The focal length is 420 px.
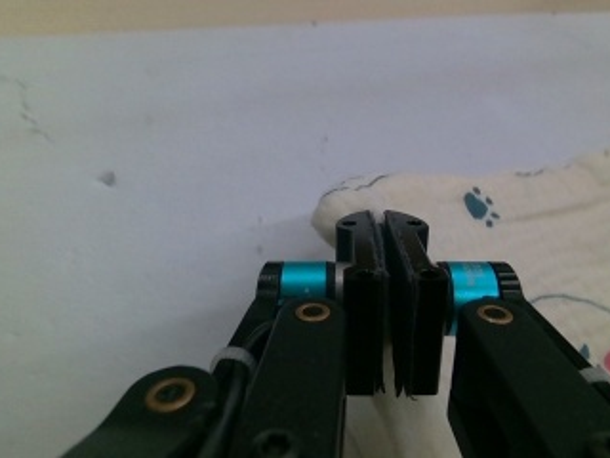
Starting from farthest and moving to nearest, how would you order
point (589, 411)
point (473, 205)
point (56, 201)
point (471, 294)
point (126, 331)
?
point (473, 205)
point (56, 201)
point (126, 331)
point (471, 294)
point (589, 411)

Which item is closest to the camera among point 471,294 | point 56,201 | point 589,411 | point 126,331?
point 589,411

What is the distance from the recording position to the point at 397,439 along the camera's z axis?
0.093 m

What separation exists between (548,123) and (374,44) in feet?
0.343

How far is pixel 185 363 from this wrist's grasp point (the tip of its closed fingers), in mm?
59

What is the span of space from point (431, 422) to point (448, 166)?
11.6 cm

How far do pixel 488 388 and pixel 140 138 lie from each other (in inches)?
5.92

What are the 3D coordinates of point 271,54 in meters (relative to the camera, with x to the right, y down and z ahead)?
(-0.017, -0.088, 0.211)

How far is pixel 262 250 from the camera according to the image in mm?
141

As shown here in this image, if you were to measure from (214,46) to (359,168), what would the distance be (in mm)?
101

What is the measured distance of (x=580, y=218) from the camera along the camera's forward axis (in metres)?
0.171

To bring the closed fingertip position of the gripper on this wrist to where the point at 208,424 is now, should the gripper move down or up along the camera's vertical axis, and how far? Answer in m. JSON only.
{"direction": "down", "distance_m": 0.018}

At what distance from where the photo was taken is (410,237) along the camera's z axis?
0.089 m

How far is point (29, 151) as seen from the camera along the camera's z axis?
0.153 meters

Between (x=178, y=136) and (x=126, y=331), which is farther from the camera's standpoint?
(x=178, y=136)

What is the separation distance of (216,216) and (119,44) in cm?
11.1

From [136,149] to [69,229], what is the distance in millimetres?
40

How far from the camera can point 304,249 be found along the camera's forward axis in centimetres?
14.3

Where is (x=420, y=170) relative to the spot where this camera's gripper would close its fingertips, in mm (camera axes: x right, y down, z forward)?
(31, -33, 63)

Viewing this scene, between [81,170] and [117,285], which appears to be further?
[81,170]

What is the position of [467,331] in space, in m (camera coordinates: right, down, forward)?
(0.027, 0.017, 0.067)

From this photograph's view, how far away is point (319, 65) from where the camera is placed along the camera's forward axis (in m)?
0.211

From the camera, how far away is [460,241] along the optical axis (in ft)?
0.493

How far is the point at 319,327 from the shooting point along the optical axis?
6.7 cm

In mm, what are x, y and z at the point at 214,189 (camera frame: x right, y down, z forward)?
(-33, -14, 154)

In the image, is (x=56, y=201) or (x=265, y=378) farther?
(x=56, y=201)

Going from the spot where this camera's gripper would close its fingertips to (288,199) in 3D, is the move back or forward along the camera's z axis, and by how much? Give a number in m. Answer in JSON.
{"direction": "forward", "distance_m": 0.044}
